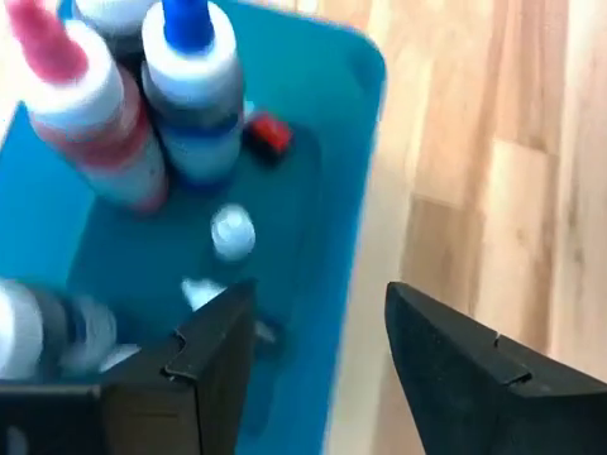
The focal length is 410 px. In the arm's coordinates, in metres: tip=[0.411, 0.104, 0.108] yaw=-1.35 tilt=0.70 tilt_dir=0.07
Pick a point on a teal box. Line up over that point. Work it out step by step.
Teal box: at (314, 190)
Where the gripper would land: (289, 335)
Gap right in the picture ≈ 0.013 m
Gap up in the picture ≈ 0.074 m
Picture right, in the arm's axes = (cos(yaw), sin(yaw)) = (cos(-1.35), sin(-1.35)) = (0.219, -0.976)
Picture up, in the arm's axes = (-sin(yaw), cos(yaw)) = (0.976, 0.219)
Move = gap right × picture right + gap up × picture up = 0.013 × (0.219, -0.976) + 0.074 × (0.976, 0.219) = (0.075, 0.004) m
New position = tip + move = (0.411, 0.104) + (0.075, 0.004) = (0.486, 0.108) m
Distance to move = √(0.075² + 0.004²) = 0.075 m
Lined up before moving (within 0.02 m)? 0.075 ≥ 0.02, so no
